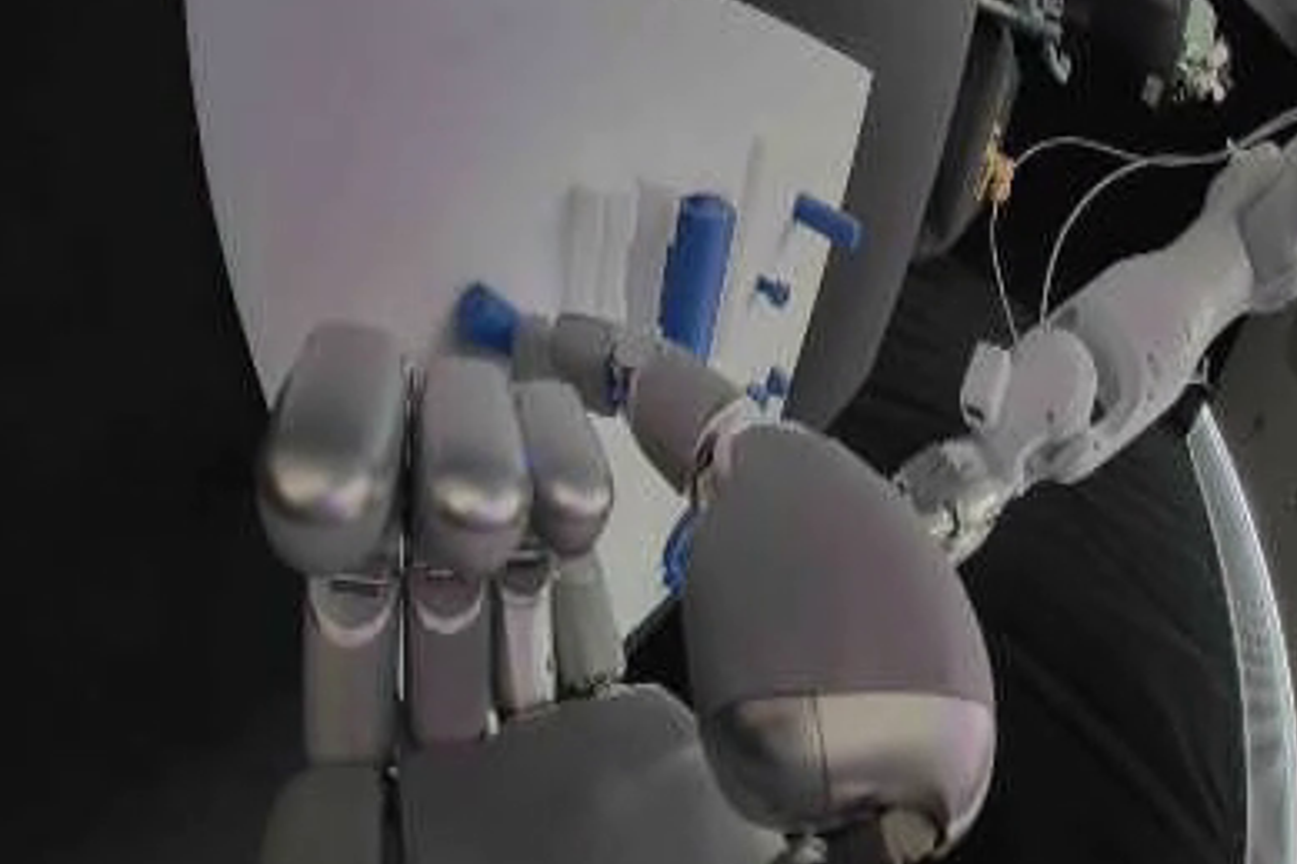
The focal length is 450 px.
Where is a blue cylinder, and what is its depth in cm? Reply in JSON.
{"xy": [701, 271], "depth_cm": 17.1}
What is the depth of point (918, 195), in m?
0.505
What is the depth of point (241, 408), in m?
0.098
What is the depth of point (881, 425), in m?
1.231
